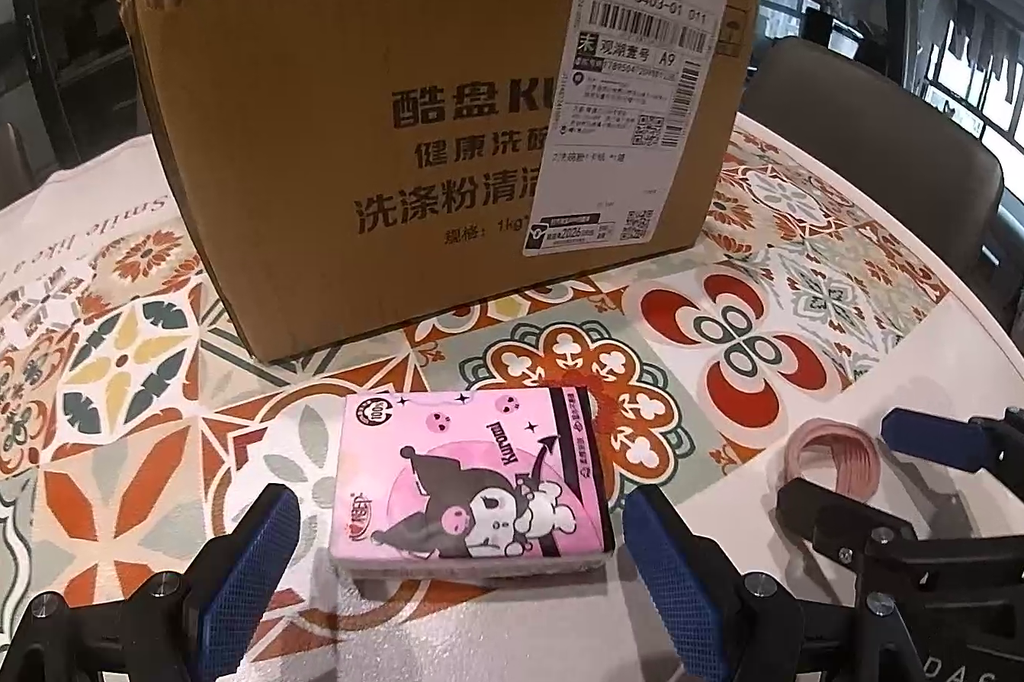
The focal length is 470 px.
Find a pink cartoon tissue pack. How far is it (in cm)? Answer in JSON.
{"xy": [486, 480], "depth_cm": 11.6}
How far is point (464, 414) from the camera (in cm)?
13.0
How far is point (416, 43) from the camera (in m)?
0.11
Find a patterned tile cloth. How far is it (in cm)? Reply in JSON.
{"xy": [75, 463], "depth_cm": 14.7}
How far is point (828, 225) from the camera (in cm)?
26.8
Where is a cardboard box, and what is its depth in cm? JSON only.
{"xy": [307, 68], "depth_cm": 10.3}
